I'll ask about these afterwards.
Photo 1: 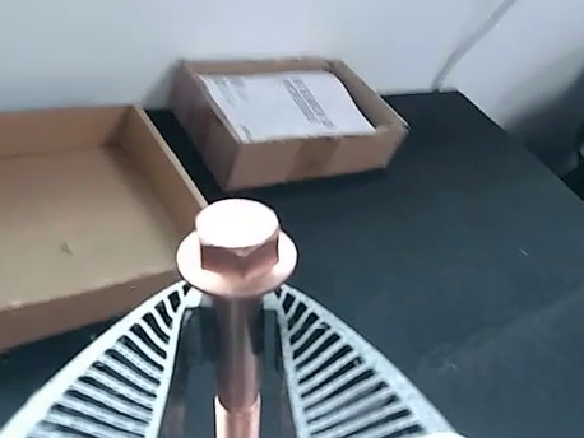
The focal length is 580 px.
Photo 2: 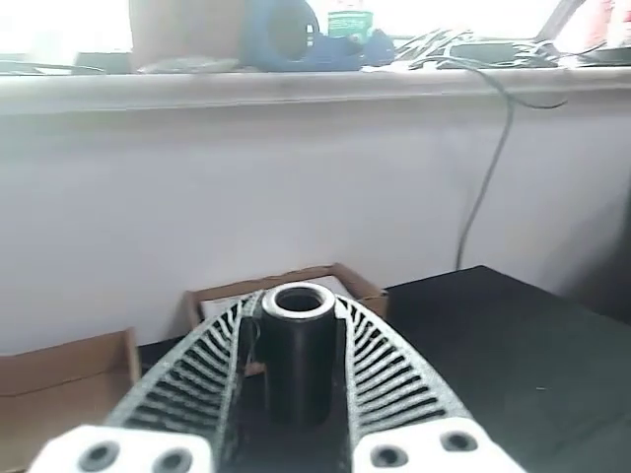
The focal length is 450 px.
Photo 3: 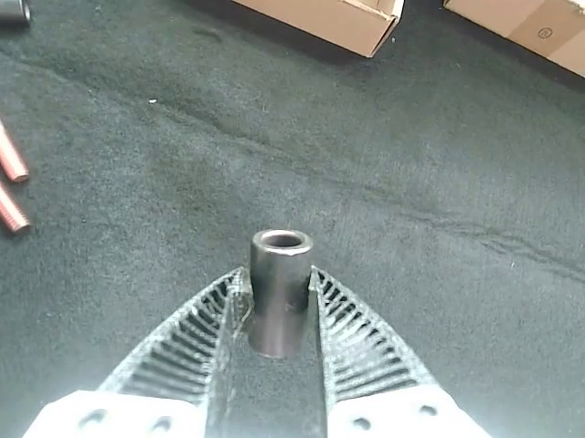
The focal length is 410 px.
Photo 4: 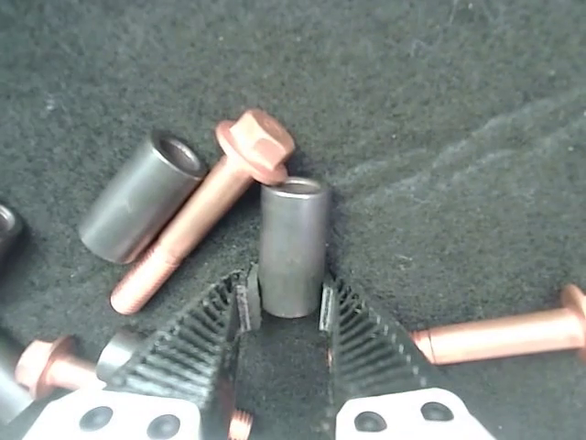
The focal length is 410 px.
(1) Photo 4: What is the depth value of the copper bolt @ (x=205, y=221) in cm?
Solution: Around 12.3 centimetres.
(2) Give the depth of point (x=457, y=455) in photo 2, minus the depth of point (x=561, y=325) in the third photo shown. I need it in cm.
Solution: -19.3 centimetres.
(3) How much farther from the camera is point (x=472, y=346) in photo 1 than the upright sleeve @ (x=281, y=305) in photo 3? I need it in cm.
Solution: 29.9 centimetres.
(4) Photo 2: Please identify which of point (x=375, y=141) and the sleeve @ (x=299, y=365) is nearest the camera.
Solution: The sleeve @ (x=299, y=365).
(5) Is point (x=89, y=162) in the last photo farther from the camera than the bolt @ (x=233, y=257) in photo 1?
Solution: Yes.
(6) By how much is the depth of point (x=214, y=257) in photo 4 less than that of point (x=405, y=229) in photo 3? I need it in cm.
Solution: 12.8 centimetres.
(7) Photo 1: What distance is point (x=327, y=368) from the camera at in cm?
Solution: Around 9.8 centimetres.
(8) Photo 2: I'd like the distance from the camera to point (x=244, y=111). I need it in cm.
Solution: Around 45.4 centimetres.
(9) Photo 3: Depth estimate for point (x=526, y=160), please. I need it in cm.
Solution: Around 31.0 centimetres.
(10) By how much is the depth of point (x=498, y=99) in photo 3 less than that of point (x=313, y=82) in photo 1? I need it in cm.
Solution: 20.6 centimetres.
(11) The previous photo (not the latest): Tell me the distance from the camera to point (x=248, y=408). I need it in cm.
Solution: Around 21.2 centimetres.
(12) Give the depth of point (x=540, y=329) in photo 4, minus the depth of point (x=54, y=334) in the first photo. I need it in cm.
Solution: -19.7 centimetres.
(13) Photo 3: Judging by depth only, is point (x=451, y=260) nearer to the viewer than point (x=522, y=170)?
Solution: Yes.
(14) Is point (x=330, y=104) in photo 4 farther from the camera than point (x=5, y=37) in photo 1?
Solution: No.
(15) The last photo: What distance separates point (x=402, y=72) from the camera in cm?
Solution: Around 10.8 centimetres.
